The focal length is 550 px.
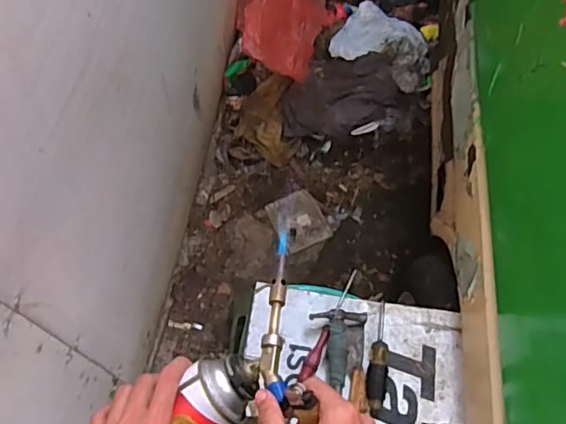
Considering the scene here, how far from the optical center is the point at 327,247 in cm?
155.0

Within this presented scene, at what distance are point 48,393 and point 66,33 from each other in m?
0.49

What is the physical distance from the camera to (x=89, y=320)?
872 millimetres

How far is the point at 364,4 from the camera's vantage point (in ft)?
5.42

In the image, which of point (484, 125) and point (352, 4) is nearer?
point (484, 125)

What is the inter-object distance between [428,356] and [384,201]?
689mm

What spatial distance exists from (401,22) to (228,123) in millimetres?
611

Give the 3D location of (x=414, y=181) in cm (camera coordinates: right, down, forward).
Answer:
(38.2, -9.1, 160.1)

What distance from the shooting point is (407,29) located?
64.99 inches

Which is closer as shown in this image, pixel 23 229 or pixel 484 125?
pixel 23 229

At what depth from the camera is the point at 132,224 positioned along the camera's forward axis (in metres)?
0.99

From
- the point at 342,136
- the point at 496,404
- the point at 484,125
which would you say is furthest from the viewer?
the point at 342,136

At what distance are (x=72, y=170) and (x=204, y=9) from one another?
2.177 ft

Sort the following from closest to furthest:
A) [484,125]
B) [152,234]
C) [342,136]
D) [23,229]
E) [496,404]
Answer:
[23,229] → [496,404] → [484,125] → [152,234] → [342,136]

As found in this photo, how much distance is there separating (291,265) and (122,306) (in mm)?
581

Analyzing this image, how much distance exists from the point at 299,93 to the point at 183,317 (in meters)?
0.70

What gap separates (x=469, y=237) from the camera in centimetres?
91.2

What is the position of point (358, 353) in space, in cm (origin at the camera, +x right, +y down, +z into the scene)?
(12.9, 24.4, 96.4)

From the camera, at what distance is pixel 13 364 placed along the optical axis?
658 mm

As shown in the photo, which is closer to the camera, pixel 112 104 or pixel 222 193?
pixel 112 104

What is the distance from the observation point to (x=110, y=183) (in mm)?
866

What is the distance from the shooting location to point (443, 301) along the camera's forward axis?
1.03 m

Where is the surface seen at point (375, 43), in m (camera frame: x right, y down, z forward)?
(0.271, -0.493, 1.593)
